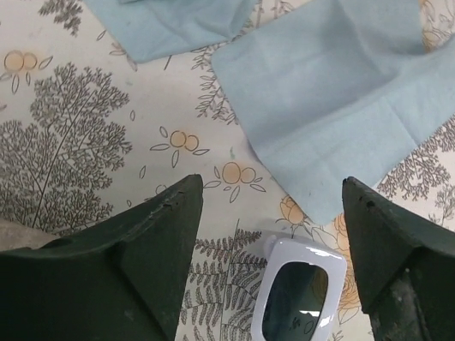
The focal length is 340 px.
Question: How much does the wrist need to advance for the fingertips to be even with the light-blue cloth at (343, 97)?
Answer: 7.2 cm

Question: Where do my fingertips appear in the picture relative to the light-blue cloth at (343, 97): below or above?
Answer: Below

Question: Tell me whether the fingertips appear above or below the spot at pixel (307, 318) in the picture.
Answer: Above

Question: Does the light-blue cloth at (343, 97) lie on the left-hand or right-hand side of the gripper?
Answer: Right

